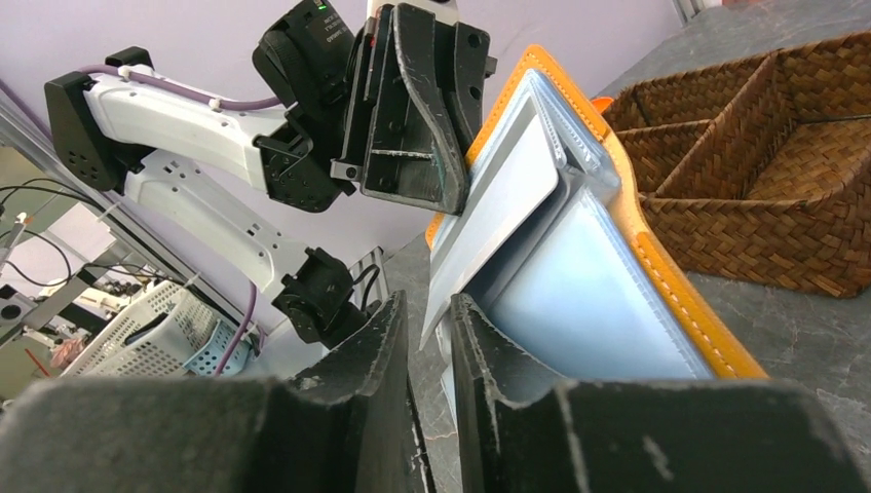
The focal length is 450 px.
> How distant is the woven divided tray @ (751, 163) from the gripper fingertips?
14 inches.
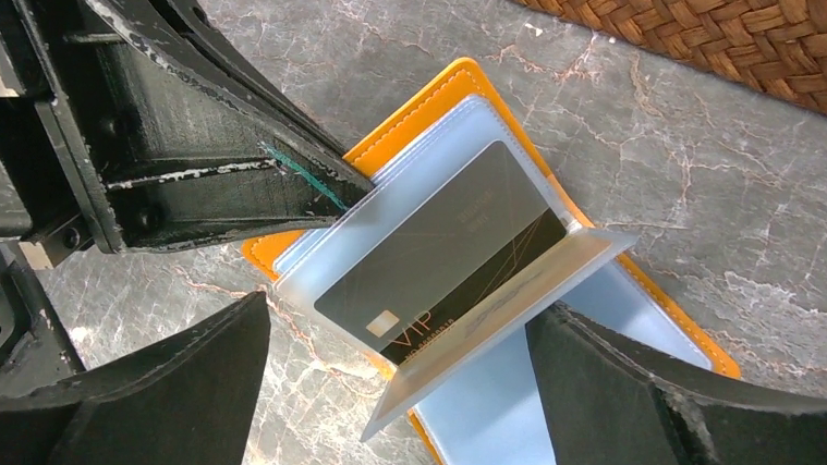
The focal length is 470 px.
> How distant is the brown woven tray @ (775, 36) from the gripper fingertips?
6 inches.
